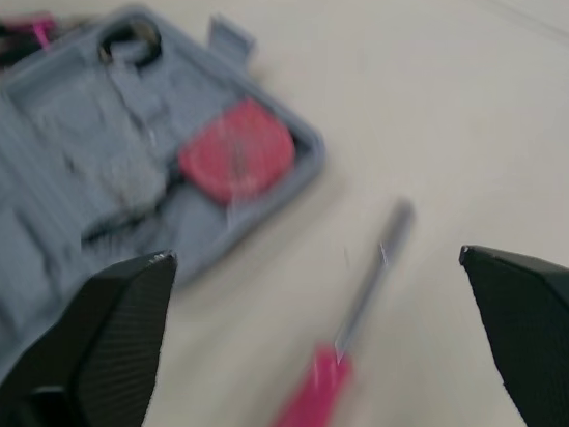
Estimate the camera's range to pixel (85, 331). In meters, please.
0.061 meters.
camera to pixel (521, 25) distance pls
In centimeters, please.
27.9 centimeters.
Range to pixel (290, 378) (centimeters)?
17.6 centimeters.
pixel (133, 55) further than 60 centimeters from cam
No.
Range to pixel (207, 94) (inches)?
10.1 inches.
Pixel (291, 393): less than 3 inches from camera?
No.
